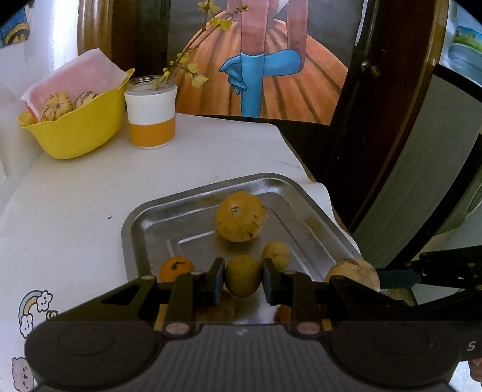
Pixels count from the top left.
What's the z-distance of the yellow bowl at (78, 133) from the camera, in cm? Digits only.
23.9
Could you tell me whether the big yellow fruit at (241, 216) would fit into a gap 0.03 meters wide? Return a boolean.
false
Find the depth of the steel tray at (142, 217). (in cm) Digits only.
21.6
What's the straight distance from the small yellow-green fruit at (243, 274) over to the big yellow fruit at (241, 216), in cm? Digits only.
7.1
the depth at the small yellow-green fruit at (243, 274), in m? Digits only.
0.133
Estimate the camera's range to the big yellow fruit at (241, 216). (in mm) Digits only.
196
